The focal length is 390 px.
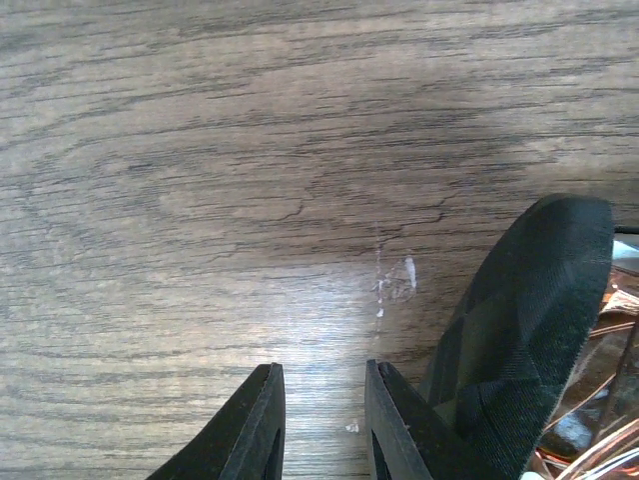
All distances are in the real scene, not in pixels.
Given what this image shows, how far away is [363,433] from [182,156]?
11.8cm

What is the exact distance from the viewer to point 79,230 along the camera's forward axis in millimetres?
131

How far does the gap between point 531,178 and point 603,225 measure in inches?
1.15

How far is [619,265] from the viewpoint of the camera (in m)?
0.124

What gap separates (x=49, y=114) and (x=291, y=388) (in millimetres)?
122

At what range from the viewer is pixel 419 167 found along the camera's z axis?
0.122 meters

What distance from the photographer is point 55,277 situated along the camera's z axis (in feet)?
0.445

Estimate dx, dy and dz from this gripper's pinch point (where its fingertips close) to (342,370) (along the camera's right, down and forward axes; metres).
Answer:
(0.006, 0.011, 0.045)

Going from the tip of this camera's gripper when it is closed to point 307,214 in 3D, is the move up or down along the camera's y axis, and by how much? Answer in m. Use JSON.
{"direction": "up", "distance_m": 0.044}

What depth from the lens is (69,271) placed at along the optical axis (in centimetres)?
13.5

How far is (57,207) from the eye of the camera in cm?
12.9

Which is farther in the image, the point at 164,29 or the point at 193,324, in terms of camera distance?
the point at 193,324

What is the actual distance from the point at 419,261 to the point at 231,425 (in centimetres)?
8.5

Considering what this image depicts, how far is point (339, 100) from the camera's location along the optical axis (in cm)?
11.8

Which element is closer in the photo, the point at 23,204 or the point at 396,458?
the point at 396,458

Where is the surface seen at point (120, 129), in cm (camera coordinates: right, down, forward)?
(-6.4, -3.6, 12.2)

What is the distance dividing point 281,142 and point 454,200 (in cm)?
5.8

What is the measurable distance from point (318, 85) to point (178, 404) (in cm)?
12.4

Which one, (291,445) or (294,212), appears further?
(291,445)

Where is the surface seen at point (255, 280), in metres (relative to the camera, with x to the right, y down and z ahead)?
(-0.023, 0.013, 0.133)

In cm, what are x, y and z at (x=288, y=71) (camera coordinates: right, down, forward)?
(-1.1, -5.1, 11.6)

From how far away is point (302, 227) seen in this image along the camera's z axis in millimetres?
128

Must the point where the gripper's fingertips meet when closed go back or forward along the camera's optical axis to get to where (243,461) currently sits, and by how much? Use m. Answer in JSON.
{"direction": "back", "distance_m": 0.040}

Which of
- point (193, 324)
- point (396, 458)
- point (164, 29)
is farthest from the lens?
point (193, 324)

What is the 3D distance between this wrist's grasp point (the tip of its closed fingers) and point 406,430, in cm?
3.7

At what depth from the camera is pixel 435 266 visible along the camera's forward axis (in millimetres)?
129

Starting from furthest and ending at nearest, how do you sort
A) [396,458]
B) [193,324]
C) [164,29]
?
[193,324] > [164,29] > [396,458]
